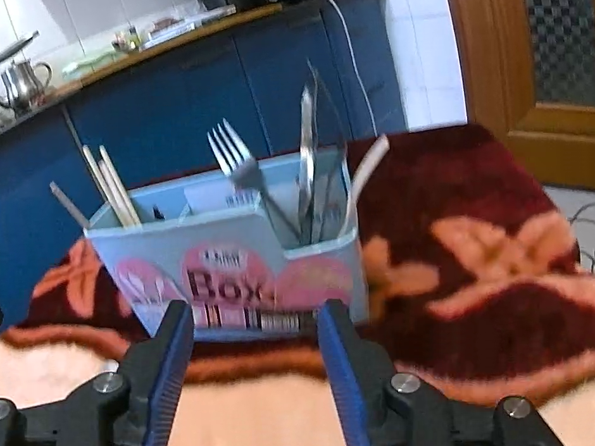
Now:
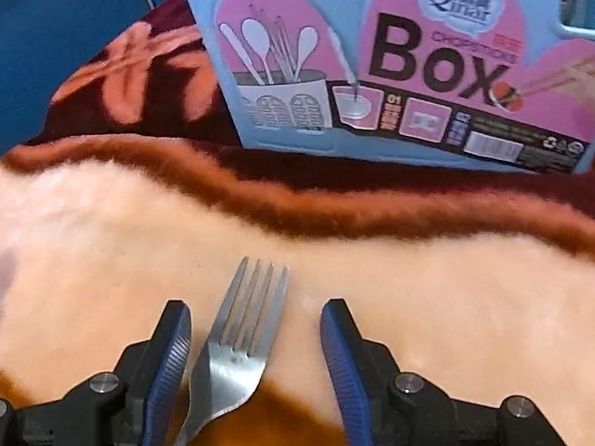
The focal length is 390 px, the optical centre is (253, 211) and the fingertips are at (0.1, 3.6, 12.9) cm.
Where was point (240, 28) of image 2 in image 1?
[128, 279]
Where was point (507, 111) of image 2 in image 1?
[276, 303]
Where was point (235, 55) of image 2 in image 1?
[131, 292]
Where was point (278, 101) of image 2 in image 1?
[157, 312]
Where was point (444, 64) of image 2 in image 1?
[228, 288]
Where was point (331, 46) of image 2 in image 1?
[171, 286]
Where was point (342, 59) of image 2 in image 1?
[178, 292]
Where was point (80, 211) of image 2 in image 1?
[58, 376]
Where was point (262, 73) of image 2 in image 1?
[145, 299]
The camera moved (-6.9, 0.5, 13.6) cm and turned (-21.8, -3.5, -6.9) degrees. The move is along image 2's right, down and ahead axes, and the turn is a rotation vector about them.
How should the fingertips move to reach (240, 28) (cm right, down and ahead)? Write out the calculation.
Same point in image 1: (128, 279)
Lens distortion: too large to triangulate
Depth ≈ 14.4 cm
Right of the camera ≈ -0.5 cm
Down from the camera ≈ -7.4 cm
From the fingertips = (right, down, depth) − fingertips = (-0.5, -7.4, 14.4) − (0.1, 3.6, 12.9) = (-0.6, -11.0, 1.5) cm
Would closing now pinch that exact spot? no
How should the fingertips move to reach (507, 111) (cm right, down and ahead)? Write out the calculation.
Same point in image 1: (276, 303)
Lens distortion: too large to triangulate
Depth ≈ 12.5 cm
Right of the camera ≈ 10.0 cm
Down from the camera ≈ -4.0 cm
From the fingertips = (right, down, depth) − fingertips = (10.0, -4.0, 12.5) − (0.1, 3.6, 12.9) = (9.9, -7.6, -0.4) cm
Would closing now pinch that exact spot? no
